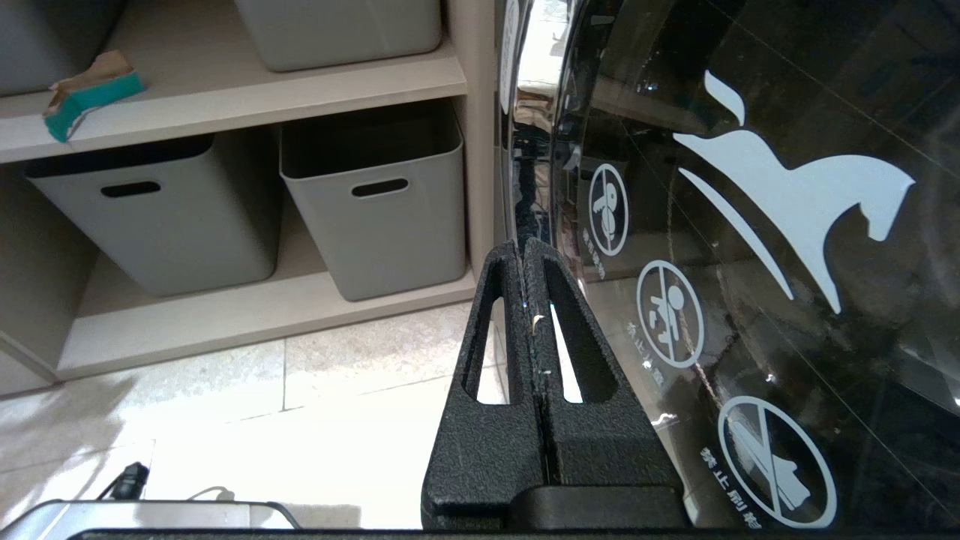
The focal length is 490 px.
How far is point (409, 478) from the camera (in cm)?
72.1
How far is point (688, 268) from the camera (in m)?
0.211
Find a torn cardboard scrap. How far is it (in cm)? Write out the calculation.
Location: (108, 83)
Endpoints: (45, 122), (130, 66)
Apparent span = √((130 − 45)² + (122 − 66)²) = 102 px
Real span ≈ 11.2 cm
Distance = focal length × real span ÷ apparent span = 490 × 11.2 ÷ 102 = 53.8 cm
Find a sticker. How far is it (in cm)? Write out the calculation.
Location: (668, 301)
Endpoints: (658, 260), (682, 367)
Apparent span = √((682 − 658)² + (367 − 260)²) = 110 px
Real span ≈ 5.1 cm
Distance = focal length × real span ÷ apparent span = 490 × 5.1 ÷ 110 = 22.7 cm
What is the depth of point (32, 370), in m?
0.774
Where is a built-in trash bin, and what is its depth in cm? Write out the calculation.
Location: (378, 207)
Endpoints: (302, 214), (462, 189)
Apparent span = √((462 − 302)² + (214 − 189)²) = 162 px
Real span ≈ 23.5 cm
Distance = focal length × real span ÷ apparent span = 490 × 23.5 ÷ 162 = 71.1 cm
